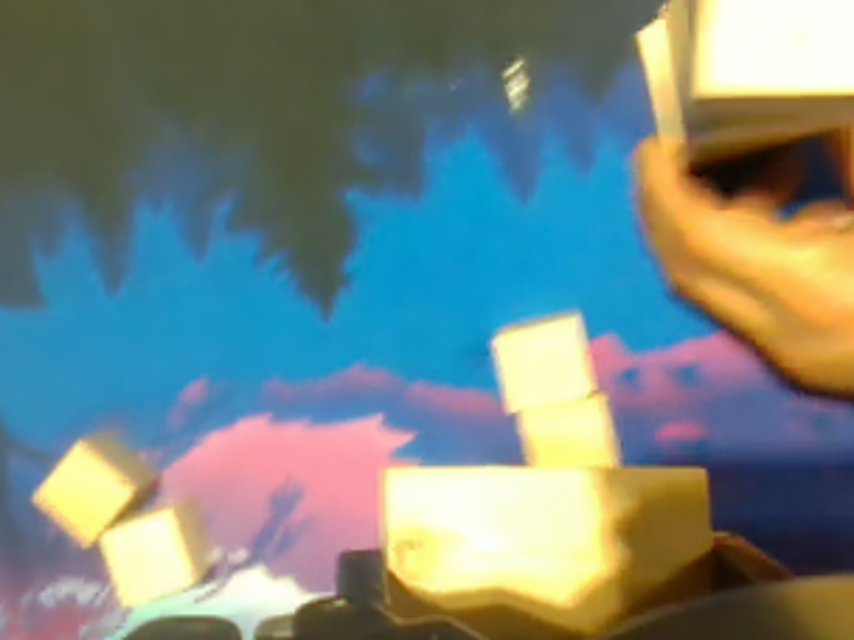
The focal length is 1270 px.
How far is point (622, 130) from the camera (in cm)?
48.2
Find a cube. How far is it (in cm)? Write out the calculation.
Location: (96, 487)
Edges: (62, 526), (129, 450)
Size in the image = sqrt((129 - 62)^2 + (526 - 450)^2) = 101 px
True size ≈ 3.9 cm
Distance from the camera = focal length * true size / size in the image = 1270 * 3.9 / 101 = 49.0 cm
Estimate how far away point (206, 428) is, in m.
0.515
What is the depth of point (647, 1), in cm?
47.8
